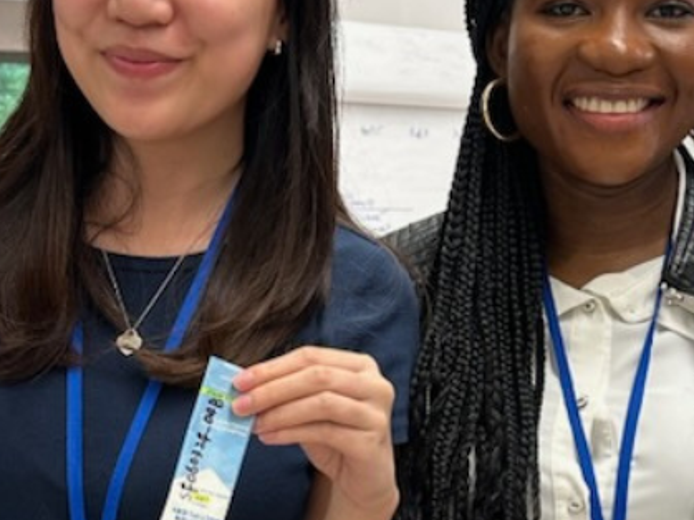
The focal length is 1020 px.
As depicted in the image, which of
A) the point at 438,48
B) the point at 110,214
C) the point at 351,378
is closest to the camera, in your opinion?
the point at 351,378

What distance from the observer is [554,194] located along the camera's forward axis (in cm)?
111

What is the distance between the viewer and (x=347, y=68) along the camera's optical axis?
231 cm

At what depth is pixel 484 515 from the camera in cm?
104

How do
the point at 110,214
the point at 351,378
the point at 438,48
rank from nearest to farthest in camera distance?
the point at 351,378, the point at 110,214, the point at 438,48

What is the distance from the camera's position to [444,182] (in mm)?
2383

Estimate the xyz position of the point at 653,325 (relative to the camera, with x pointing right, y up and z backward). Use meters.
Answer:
(0.32, -0.07, -1.05)

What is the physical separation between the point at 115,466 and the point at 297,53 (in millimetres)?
437

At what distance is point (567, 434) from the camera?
3.42 feet

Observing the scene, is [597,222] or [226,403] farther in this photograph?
[597,222]

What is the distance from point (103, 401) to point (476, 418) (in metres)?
0.38

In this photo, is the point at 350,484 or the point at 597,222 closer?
the point at 350,484

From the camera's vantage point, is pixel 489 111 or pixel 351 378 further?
pixel 489 111

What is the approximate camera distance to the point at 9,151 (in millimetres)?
1016

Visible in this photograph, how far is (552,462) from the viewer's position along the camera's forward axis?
3.40 ft

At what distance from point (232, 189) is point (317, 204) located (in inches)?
3.6

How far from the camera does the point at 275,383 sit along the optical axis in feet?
2.70

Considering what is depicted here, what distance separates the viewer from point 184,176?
102cm

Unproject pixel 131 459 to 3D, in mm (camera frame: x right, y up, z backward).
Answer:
(-186, -172, -880)

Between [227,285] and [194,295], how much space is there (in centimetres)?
3

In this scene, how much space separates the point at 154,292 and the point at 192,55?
0.22 meters

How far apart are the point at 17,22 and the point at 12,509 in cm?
212

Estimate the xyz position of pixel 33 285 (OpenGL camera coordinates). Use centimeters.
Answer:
(-29, -2, -93)
